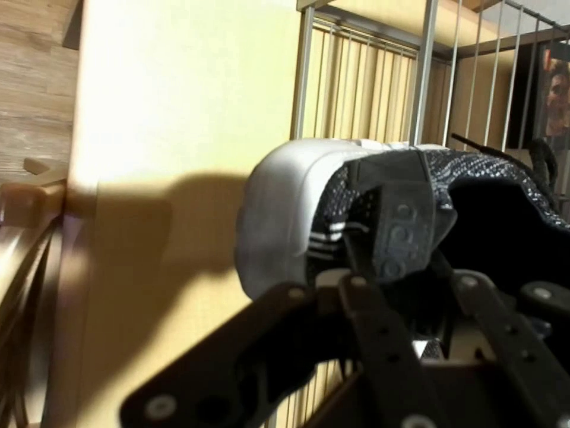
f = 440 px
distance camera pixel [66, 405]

48.0 centimetres

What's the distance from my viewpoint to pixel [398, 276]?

14.0 centimetres

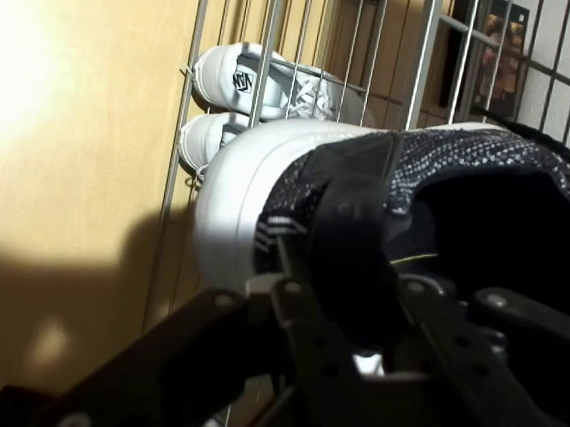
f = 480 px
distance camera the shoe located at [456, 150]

16.3 centimetres

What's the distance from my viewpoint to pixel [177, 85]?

64.3 centimetres

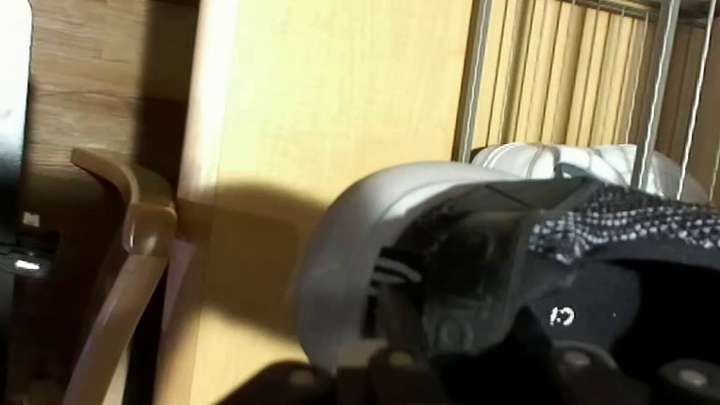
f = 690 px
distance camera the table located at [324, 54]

59.6 centimetres

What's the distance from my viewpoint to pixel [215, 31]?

54.9 centimetres

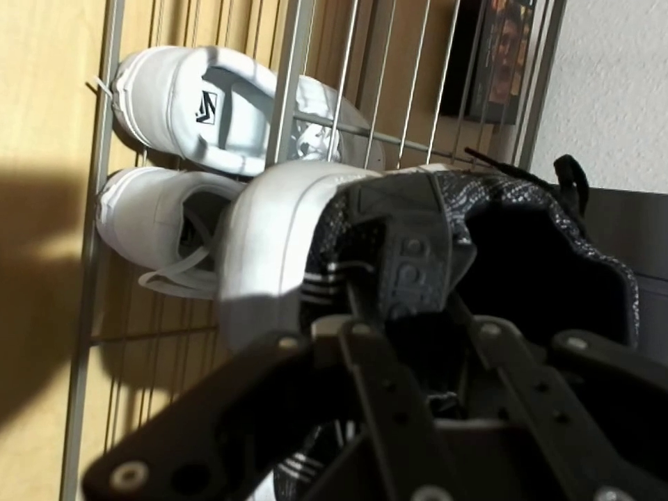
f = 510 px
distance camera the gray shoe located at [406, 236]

14.0 centimetres

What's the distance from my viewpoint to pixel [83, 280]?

41.5 centimetres

